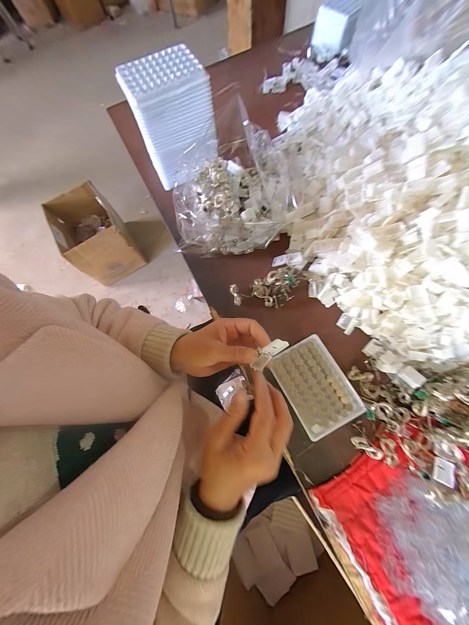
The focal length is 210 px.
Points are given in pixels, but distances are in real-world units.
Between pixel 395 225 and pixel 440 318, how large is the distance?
5.75 inches

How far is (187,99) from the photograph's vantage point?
345 mm

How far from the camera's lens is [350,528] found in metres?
0.277

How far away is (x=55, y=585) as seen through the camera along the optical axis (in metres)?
0.116

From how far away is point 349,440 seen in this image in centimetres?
31.0

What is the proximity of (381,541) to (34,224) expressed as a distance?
229.4cm

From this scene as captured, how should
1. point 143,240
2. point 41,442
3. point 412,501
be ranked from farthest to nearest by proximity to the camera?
point 143,240
point 412,501
point 41,442

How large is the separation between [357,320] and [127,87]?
1.694ft

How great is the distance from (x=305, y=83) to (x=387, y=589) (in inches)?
38.39

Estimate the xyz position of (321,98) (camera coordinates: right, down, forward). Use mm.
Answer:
(178, -437, 434)

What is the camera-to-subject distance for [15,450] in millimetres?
158

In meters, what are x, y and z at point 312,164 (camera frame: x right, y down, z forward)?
(0.148, -0.281, 0.404)

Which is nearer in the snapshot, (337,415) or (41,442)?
(41,442)

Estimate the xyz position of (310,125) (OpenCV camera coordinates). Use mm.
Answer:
(159, -391, 443)

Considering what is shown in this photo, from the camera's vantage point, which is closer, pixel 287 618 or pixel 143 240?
pixel 287 618

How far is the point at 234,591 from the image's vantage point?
69.9 cm

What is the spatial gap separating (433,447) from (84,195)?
1.536 m

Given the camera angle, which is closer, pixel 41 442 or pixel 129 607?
pixel 129 607

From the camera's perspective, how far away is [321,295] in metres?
0.351

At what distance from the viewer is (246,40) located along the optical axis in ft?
3.534

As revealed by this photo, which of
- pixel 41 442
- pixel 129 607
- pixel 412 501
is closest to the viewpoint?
pixel 129 607

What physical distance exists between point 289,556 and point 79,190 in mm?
1774

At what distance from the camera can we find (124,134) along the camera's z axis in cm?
55.1
